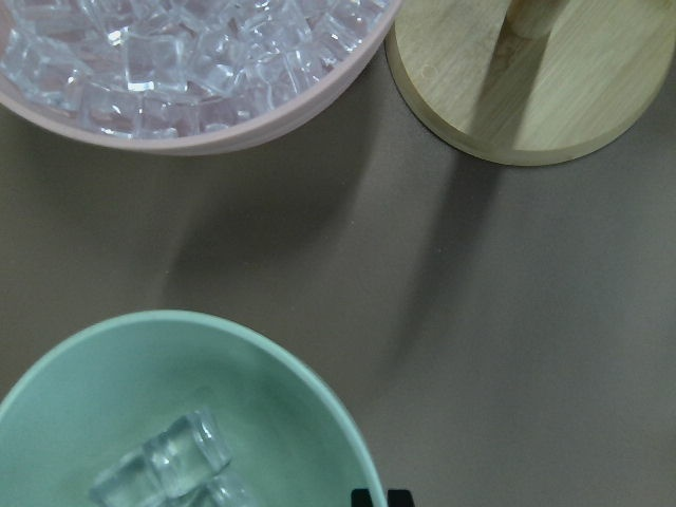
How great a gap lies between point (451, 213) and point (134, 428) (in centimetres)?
18.1

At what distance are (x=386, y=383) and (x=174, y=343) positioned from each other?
12.0 centimetres

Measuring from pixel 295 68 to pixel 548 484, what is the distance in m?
0.236

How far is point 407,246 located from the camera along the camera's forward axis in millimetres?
262

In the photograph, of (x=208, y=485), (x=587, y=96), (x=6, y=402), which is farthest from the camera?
(x=587, y=96)

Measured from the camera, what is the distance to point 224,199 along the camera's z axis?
269 millimetres

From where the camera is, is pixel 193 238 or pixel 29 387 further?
pixel 193 238

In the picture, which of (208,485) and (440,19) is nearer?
(208,485)

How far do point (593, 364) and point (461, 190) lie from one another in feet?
0.371

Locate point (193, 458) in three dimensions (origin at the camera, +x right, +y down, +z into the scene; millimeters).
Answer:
(-57, 81, 191)

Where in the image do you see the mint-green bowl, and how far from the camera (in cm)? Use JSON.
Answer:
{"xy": [255, 380], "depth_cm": 19.3}

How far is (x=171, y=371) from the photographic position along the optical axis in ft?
0.617

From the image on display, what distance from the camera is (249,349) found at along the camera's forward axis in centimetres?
18.5

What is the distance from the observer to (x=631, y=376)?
25.1 cm

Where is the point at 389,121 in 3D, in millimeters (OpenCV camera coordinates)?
(27, -71, 266)

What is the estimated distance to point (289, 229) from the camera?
0.266 meters

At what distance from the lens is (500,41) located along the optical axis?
0.254m

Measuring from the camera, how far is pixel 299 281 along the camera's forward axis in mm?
264
